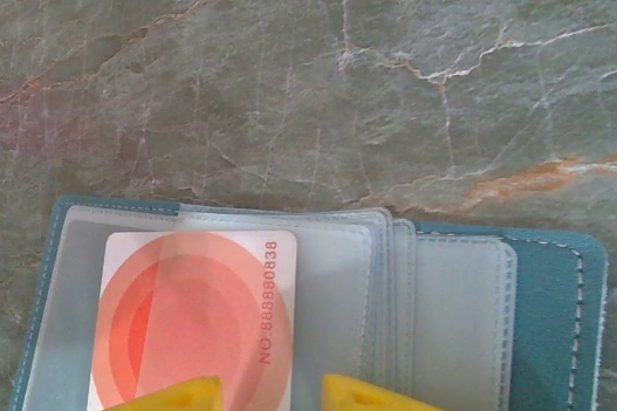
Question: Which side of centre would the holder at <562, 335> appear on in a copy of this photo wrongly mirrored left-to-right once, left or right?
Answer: Left

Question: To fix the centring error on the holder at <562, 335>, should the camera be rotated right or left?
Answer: Right

